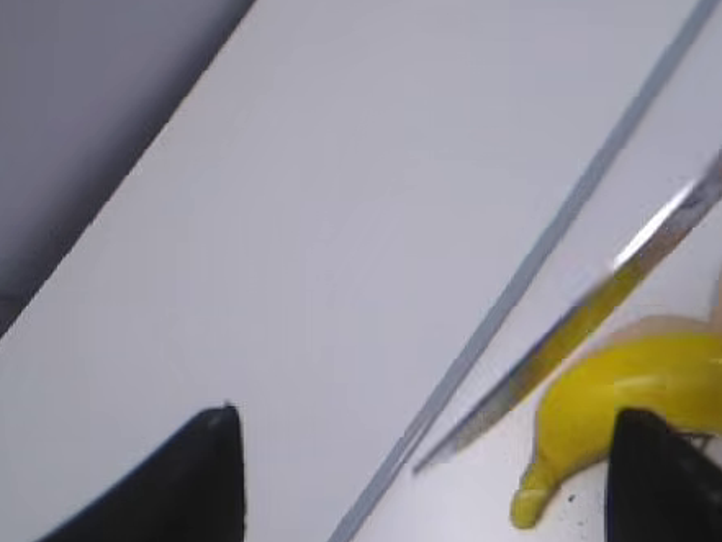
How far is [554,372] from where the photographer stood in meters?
0.315

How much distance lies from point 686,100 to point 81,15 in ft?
0.927

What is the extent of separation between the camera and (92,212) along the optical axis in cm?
45.0

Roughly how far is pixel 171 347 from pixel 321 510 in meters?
0.112

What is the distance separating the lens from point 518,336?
325 mm

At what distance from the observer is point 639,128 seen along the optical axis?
32.9 cm

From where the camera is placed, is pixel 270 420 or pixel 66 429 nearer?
pixel 270 420

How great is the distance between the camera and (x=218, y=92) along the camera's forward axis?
0.428 meters

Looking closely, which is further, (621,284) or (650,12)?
(650,12)

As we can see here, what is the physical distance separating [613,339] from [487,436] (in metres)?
0.063

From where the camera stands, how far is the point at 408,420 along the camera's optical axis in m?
0.334

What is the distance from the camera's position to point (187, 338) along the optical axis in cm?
39.1

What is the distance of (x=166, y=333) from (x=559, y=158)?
0.204 meters

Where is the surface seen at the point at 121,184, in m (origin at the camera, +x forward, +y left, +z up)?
(0.436, 0.126, 0.046)

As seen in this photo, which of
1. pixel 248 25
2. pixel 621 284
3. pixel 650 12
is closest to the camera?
pixel 621 284

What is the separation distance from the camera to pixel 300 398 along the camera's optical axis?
358 millimetres

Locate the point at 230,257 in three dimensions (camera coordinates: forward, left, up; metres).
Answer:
(0.395, 0.063, 0.006)

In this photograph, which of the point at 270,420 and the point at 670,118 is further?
the point at 270,420

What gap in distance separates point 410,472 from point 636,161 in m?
0.158

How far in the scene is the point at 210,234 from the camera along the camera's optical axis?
40.3 cm

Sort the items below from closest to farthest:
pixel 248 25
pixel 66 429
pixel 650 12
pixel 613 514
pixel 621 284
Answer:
1. pixel 613 514
2. pixel 621 284
3. pixel 650 12
4. pixel 66 429
5. pixel 248 25

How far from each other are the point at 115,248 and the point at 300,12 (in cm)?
15.5

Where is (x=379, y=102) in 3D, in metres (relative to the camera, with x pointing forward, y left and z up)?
(0.386, -0.009, 0.081)
